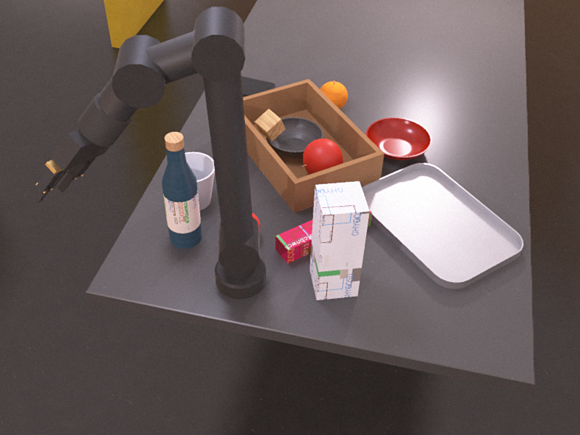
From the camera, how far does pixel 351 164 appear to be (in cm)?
131.9

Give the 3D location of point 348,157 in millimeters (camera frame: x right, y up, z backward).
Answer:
(124, 127, -1449)

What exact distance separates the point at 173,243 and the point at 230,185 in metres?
0.29

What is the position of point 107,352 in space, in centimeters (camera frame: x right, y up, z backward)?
(-53.2, -39.5, -199.6)

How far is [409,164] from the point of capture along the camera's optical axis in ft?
4.73

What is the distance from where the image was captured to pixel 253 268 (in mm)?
1160

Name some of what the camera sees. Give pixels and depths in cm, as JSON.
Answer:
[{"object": "bottle", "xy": [180, 196], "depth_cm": 116.3}, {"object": "tray", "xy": [441, 225], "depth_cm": 130.6}]

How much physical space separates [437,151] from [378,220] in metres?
0.28

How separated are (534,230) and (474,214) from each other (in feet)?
3.89

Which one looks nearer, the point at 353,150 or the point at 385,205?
the point at 385,205

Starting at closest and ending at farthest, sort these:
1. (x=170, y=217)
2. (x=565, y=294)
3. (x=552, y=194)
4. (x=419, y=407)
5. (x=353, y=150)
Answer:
(x=170, y=217) → (x=353, y=150) → (x=419, y=407) → (x=565, y=294) → (x=552, y=194)

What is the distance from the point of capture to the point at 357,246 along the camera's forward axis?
109.0cm

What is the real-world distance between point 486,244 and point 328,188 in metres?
0.38

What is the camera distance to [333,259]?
1103 mm

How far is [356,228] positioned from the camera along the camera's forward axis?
3.481 ft

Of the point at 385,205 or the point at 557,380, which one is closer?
the point at 385,205

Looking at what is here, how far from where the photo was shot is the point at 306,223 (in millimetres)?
1254

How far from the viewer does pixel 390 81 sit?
1671 millimetres
